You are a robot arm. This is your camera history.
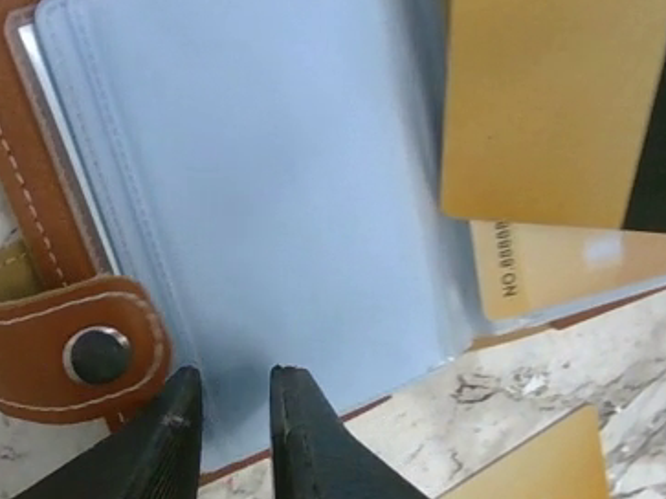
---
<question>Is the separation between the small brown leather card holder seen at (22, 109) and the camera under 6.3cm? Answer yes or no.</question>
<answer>No.</answer>
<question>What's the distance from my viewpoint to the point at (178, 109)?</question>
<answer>Somewhere near 12.9cm.</answer>
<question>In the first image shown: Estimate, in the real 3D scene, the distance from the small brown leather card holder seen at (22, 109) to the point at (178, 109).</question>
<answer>That's roughly 2.4cm.</answer>
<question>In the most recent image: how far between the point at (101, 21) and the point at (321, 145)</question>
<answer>Just about 4.4cm.</answer>
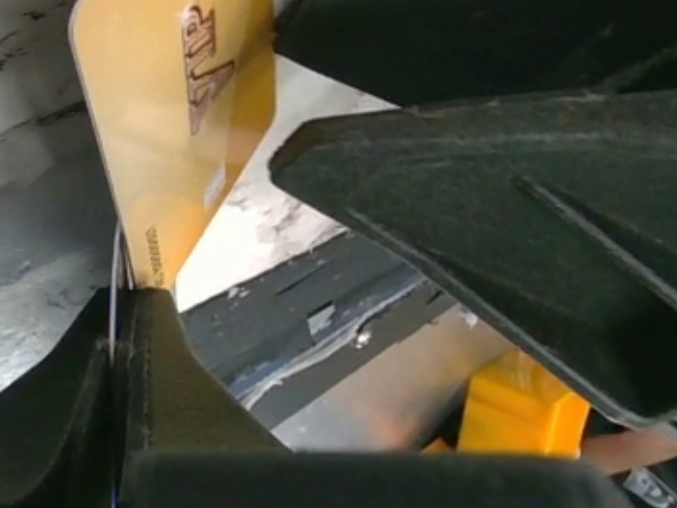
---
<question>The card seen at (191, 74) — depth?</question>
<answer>Maybe 12.7cm.</answer>
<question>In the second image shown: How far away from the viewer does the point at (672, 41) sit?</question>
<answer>Estimated at 16.6cm.</answer>
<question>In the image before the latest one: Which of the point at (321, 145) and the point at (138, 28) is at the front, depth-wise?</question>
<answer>The point at (138, 28) is closest.</answer>
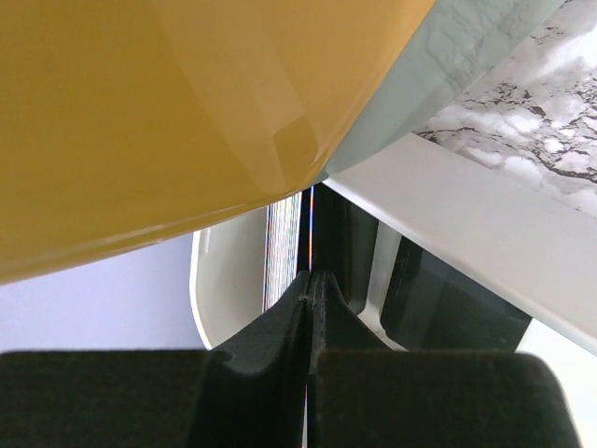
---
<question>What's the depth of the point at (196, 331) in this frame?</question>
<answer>34.4cm from the camera.</answer>
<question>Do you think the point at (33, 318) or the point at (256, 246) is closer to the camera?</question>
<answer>The point at (256, 246) sits closer.</answer>
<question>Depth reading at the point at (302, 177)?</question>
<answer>About 8.7cm from the camera.</answer>
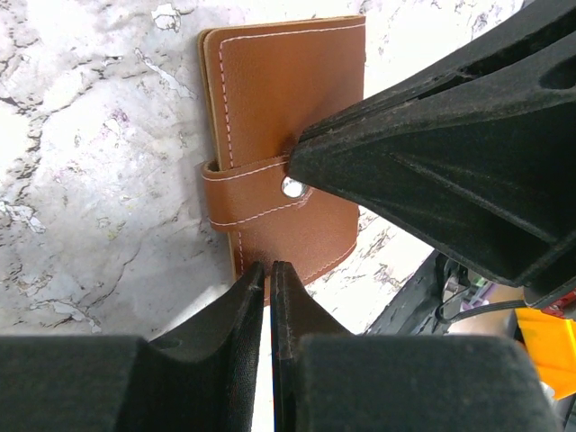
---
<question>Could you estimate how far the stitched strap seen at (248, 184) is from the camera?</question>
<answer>Depth: 13.3cm.</answer>
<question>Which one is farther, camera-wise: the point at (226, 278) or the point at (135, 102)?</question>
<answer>The point at (226, 278) lies farther out.</answer>
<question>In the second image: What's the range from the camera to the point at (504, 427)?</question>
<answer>Around 78.9cm.</answer>
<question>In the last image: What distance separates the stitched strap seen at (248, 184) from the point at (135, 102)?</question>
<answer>They're about 4.3cm apart.</answer>
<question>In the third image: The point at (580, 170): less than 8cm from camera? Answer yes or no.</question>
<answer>No.</answer>
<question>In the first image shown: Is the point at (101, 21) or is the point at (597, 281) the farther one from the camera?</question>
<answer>That's the point at (597, 281).</answer>
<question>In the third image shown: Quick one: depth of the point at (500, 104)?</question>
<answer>Depth: 14.3cm.</answer>
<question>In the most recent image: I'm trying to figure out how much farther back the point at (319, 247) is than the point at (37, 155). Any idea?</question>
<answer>7.2cm, approximately.</answer>
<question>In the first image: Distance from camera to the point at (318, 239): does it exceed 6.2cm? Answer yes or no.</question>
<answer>Yes.</answer>
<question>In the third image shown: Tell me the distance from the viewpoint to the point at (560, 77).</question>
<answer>Maybe 12.8cm.</answer>
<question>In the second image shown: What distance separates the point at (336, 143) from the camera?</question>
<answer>I'd estimate 12.5cm.</answer>
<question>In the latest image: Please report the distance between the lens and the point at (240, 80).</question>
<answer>The camera is 11.9cm from the point at (240, 80).</answer>
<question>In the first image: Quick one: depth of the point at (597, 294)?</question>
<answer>About 18.0cm from the camera.</answer>
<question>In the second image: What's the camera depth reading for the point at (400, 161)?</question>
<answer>Approximately 12.7cm.</answer>
